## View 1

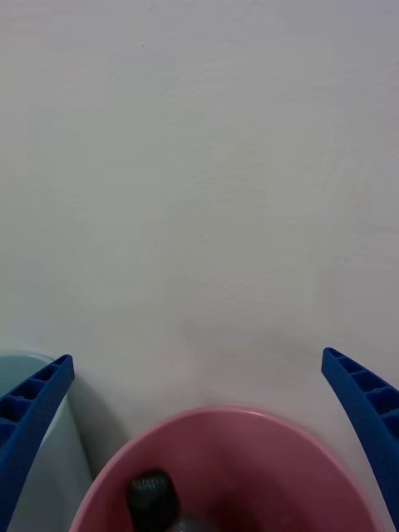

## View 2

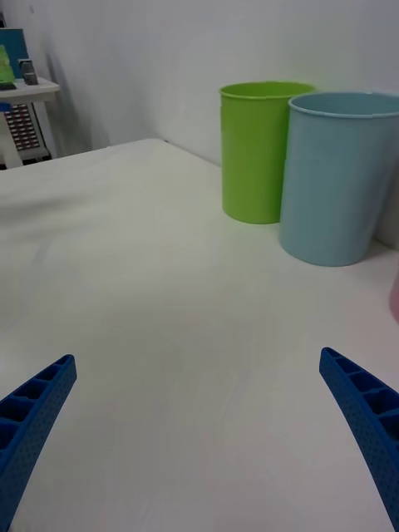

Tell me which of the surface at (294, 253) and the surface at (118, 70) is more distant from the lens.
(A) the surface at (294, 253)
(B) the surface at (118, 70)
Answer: B
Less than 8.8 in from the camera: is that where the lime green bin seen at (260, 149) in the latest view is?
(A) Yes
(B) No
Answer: B
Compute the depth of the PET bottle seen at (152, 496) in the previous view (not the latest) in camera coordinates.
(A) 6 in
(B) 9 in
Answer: B
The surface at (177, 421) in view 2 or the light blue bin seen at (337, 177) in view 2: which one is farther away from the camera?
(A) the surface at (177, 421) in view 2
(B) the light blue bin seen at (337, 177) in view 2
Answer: B
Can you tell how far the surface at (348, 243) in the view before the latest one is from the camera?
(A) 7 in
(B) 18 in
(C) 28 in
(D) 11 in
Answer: A
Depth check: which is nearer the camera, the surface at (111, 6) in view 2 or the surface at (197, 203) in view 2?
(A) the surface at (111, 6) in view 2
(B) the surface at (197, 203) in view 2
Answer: B
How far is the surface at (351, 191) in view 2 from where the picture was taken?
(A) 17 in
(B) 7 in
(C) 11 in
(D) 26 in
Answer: A
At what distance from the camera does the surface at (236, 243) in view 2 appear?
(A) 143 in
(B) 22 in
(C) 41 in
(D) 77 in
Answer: B
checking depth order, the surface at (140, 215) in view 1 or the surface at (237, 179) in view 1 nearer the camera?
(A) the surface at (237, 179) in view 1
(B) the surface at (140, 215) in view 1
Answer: A
